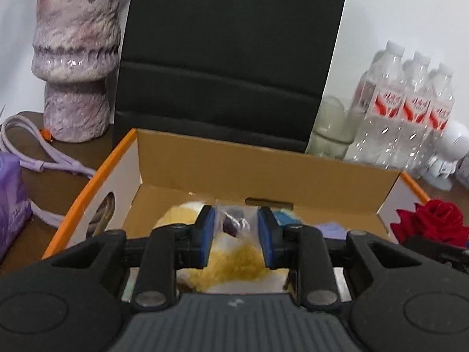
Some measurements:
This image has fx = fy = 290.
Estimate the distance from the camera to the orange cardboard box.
approx. 32 cm
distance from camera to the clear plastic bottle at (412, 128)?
approx. 45 cm
